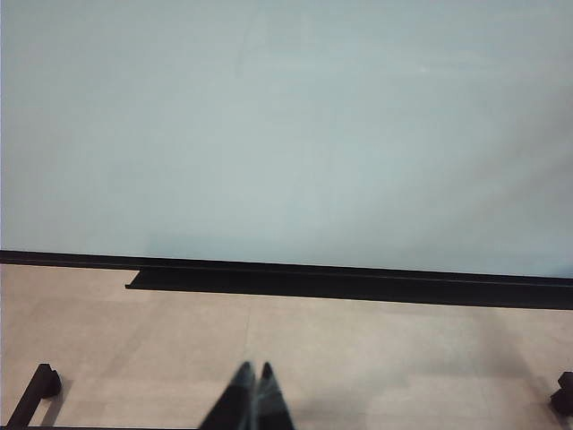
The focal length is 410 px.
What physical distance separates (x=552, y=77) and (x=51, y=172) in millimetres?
643

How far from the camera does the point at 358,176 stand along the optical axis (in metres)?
0.547

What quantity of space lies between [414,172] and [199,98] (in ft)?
0.959

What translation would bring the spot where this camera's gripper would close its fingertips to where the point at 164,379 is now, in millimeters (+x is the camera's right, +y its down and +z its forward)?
(-136, 144, 361)

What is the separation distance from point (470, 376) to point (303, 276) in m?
0.251

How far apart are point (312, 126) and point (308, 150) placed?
0.032m

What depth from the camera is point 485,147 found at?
1.704 ft

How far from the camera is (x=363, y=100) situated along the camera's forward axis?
19.26 inches

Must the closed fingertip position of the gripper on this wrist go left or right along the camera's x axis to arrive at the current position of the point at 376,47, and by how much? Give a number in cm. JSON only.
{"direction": "right", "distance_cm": 10.1}

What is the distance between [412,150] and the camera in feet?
1.716

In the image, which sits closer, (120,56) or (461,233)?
(120,56)

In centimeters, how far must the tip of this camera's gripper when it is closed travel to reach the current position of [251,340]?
42.5

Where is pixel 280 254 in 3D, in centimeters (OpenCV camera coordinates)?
(-2.1, 6.0, 62.7)

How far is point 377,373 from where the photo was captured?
1.545 feet

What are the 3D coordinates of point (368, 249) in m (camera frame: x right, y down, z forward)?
(0.113, 0.051, 0.617)

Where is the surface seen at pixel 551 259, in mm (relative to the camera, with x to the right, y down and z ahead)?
(389, 65, 617)

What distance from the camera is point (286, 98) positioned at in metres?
0.491

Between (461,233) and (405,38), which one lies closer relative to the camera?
(405,38)

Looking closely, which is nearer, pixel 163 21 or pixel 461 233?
pixel 163 21

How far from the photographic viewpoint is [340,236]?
605mm

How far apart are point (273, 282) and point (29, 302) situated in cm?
32.5

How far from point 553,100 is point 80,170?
0.608m

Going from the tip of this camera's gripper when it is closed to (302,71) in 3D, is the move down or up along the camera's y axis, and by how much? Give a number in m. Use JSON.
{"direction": "up", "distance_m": 0.206}

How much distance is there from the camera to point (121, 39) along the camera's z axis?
18.14 inches

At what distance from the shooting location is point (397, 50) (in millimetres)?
458
